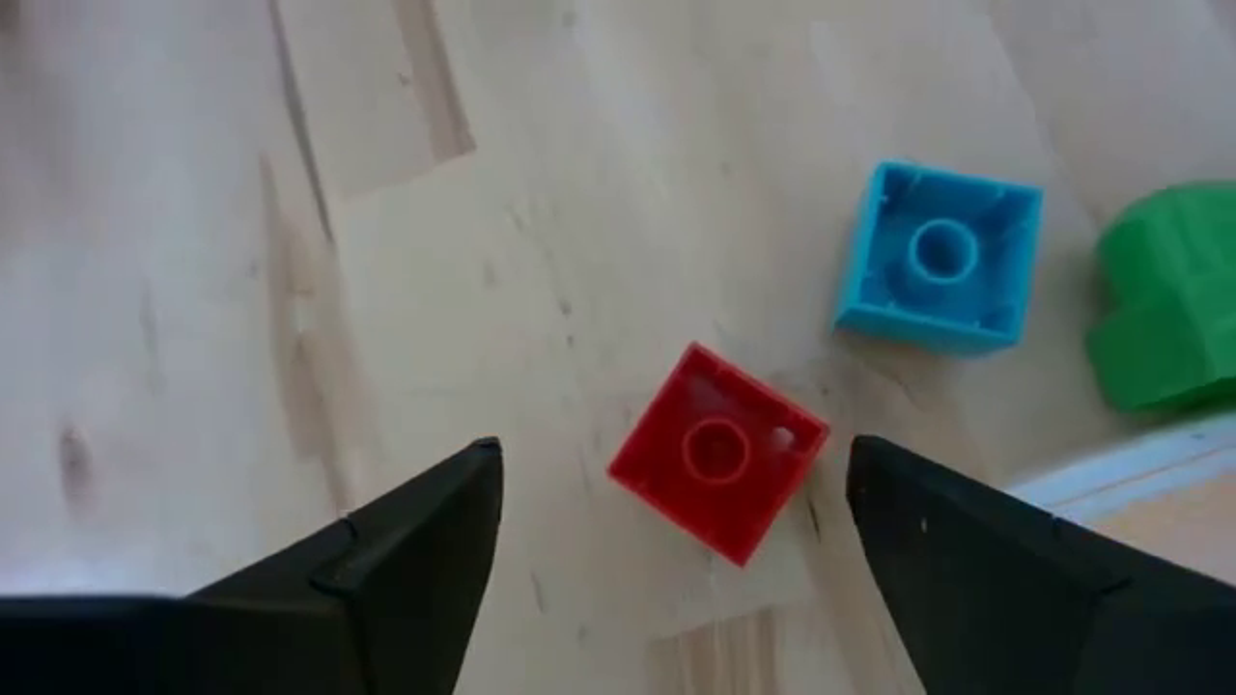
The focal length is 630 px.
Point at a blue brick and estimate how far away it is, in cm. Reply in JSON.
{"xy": [941, 257], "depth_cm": 12.6}
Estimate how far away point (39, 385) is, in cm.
16.8
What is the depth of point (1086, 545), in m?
0.067
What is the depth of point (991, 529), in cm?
7.1
